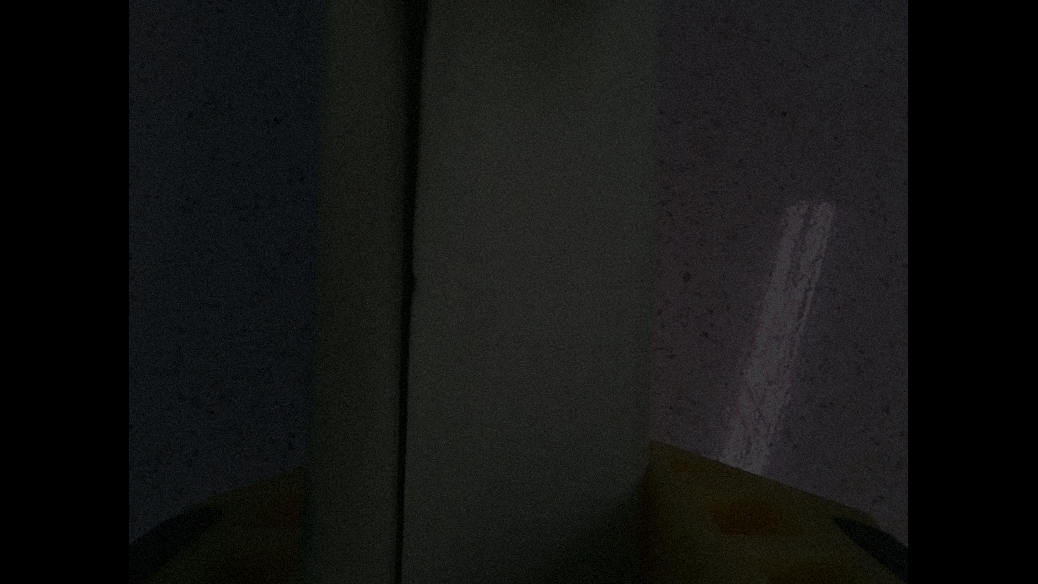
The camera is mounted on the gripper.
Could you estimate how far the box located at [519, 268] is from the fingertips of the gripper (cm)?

4.7 centimetres.

